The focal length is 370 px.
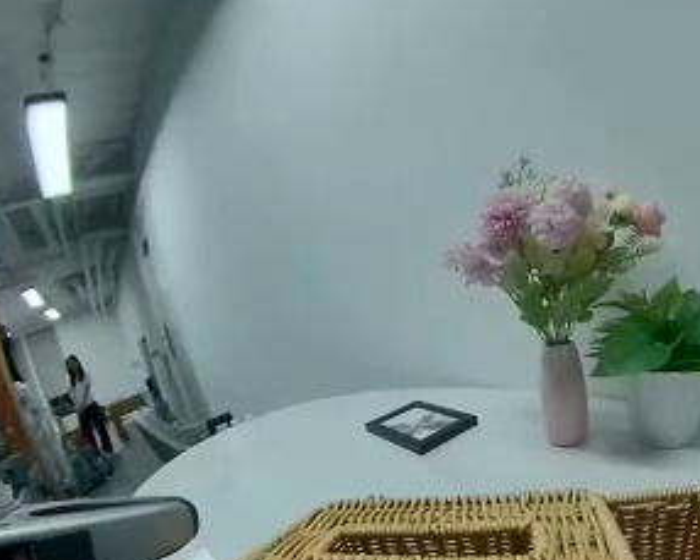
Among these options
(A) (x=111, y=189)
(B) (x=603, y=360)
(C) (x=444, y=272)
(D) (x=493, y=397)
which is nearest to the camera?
(B) (x=603, y=360)

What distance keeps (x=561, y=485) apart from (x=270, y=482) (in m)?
0.407

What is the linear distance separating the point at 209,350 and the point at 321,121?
1.585m

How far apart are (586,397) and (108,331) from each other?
5.214m

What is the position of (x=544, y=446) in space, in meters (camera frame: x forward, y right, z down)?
(0.392, 0.246, 0.201)

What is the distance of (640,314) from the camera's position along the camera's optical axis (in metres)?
0.343

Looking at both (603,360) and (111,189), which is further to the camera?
(111,189)

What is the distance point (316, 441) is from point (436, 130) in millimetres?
610

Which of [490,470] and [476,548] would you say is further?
[490,470]

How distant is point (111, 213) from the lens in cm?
358.4

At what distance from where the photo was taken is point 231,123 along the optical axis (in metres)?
1.400

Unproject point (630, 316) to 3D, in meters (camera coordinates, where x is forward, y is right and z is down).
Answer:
(0.350, 0.313, 0.023)

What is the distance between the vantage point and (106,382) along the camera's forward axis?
13.656ft

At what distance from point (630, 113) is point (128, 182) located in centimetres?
345.5

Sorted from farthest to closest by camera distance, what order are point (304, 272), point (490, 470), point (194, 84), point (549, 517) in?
point (194, 84), point (304, 272), point (490, 470), point (549, 517)

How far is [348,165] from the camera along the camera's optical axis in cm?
91.3

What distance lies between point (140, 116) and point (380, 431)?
2.910 meters

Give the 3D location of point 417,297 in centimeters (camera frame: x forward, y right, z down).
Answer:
(79.1, 14.2, 3.3)

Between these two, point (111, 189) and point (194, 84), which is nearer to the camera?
point (194, 84)

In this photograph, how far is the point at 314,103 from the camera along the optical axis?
0.990 meters

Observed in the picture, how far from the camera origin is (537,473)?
1.114 ft

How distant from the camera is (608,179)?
47.1cm

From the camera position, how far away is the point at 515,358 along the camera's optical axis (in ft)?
2.008
